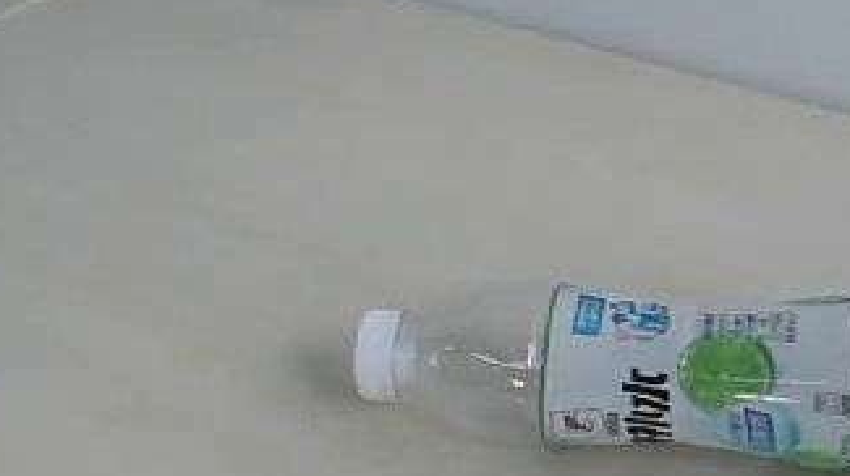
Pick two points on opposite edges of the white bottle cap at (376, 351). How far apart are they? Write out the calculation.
True span ≈ 4.0 cm
Edge pixels: (373, 401), (379, 310)
Apparent span = √((379 − 373)² + (401 − 310)²) = 91 px
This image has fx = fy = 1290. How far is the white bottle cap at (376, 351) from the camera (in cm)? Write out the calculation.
Depth = focal length × true span / apparent span = 1290 × 4.0 / 91 = 56.7 cm
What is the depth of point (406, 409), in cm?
59.6
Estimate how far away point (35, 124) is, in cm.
84.5
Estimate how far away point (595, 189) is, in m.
0.72
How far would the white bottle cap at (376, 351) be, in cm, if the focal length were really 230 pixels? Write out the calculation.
Depth = focal length × true span / apparent span = 230 × 4.0 / 91 = 10.1 cm
